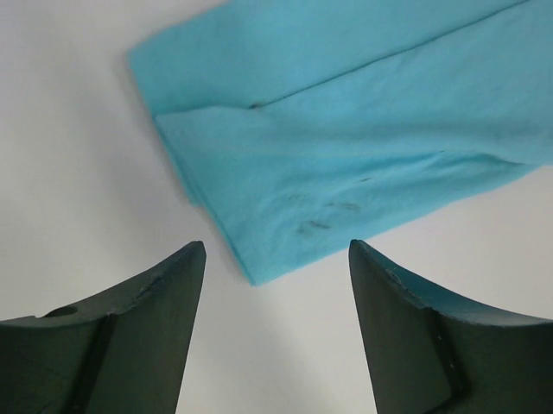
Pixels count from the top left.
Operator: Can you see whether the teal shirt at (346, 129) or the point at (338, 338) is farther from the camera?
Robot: Farther: the point at (338, 338)
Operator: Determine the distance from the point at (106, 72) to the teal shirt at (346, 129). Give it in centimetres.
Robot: Estimated: 16.6 centimetres.
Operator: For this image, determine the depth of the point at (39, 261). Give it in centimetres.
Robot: Roughly 25.2 centimetres.
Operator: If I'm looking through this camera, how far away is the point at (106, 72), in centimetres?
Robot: Close to 22.4 centimetres.
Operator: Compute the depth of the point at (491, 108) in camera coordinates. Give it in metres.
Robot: Roughly 0.222 metres from the viewpoint.
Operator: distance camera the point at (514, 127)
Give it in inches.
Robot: The depth is 8.9 inches.
